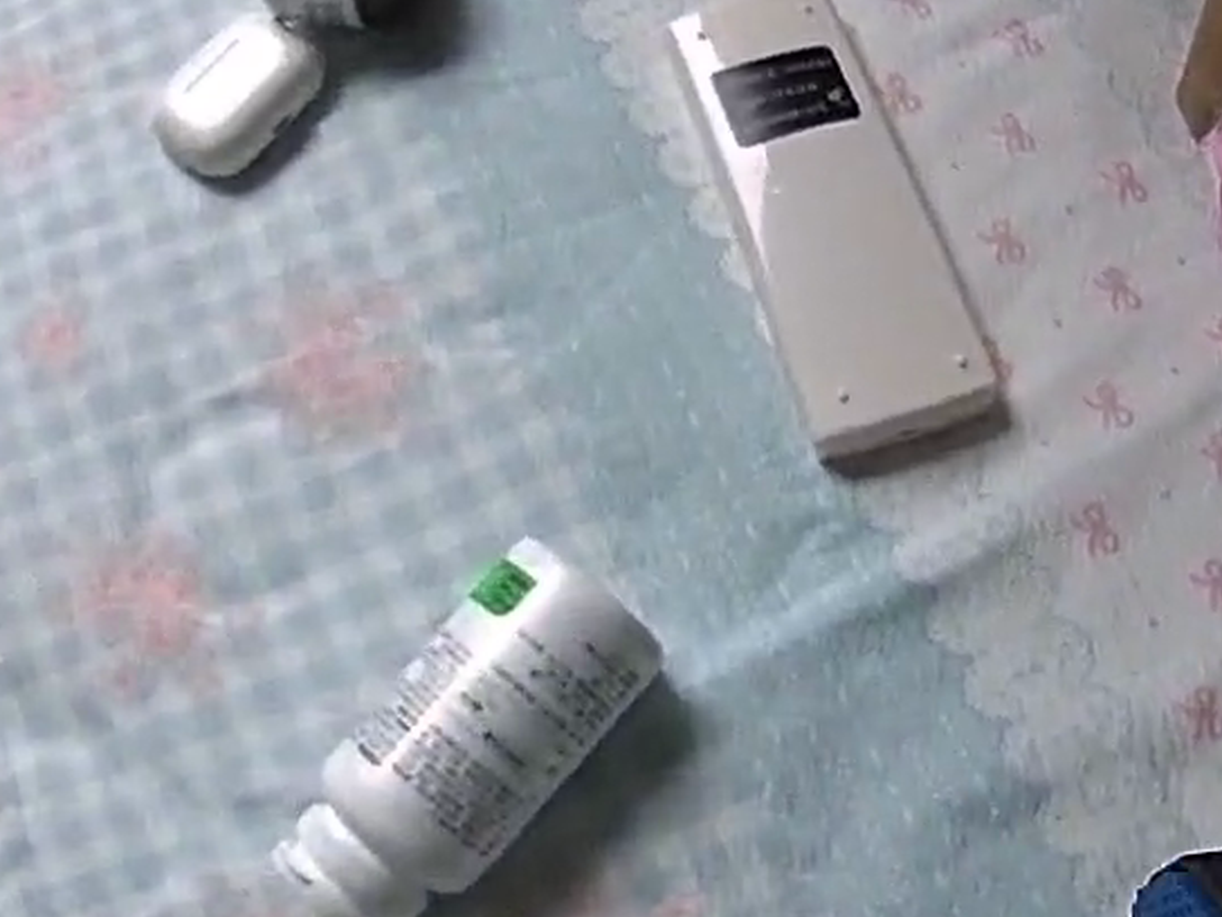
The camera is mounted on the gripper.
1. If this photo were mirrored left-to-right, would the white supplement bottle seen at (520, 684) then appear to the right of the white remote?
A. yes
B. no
A
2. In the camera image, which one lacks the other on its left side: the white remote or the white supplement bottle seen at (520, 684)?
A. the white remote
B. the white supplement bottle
B
